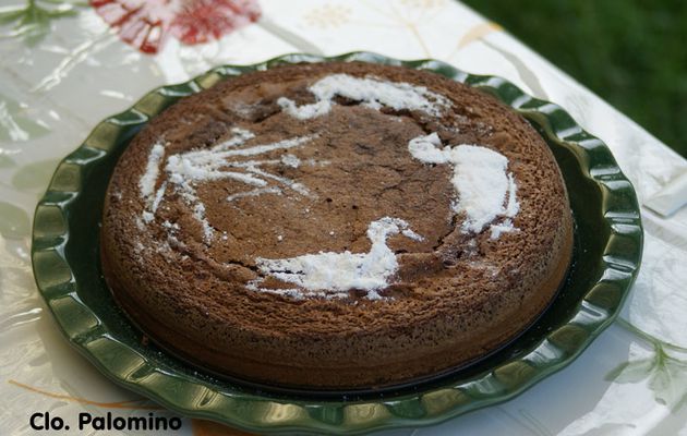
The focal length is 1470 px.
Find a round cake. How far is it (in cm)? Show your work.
Position in the image: (337, 226)
Opposite edges: (101, 232), (569, 219)
Size in pixels = sqrt((569 - 101)**2 + (232 - 219)**2) = 468 px
True size ~ 24.0 cm
Depth = focal length * true size / size in pixels = 1470 * 24.0 / 468 = 75.4 cm
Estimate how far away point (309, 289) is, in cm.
71.9
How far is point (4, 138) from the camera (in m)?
0.895
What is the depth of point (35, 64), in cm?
95.7
